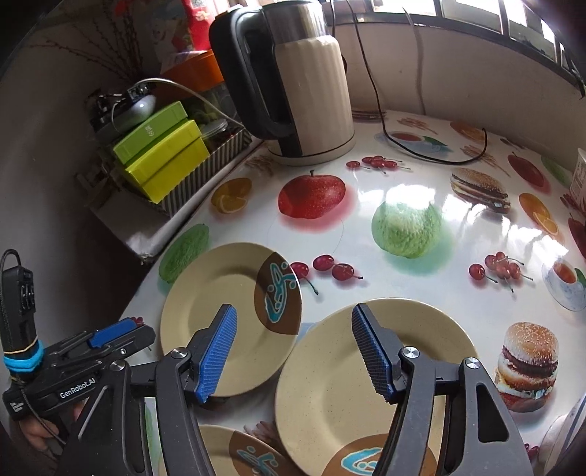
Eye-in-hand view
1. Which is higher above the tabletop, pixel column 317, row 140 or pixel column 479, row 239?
Pixel column 317, row 140
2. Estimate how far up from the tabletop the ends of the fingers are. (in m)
Approximately 0.057 m
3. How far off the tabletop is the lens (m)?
Approximately 0.179 m
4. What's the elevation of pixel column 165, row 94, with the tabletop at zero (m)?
Approximately 0.170 m
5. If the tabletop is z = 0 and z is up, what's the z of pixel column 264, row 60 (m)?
Approximately 0.162 m
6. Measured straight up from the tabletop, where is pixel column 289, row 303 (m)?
Approximately 0.019 m
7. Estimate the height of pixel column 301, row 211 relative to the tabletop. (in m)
Approximately 0.000 m
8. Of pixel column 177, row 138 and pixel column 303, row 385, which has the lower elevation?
Pixel column 303, row 385
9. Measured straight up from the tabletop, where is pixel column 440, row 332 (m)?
Approximately 0.016 m
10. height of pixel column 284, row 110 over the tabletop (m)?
Approximately 0.089 m
